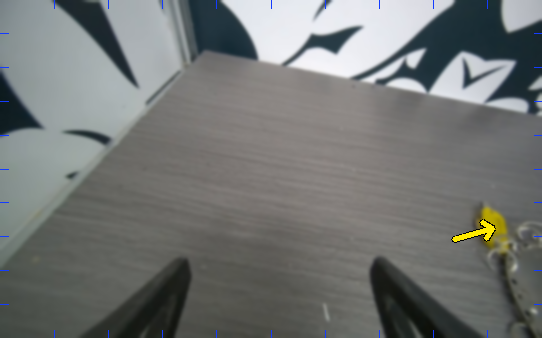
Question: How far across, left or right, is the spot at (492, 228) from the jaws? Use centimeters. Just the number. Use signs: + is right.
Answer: +23.0

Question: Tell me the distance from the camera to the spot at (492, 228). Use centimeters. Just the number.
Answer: 20.1

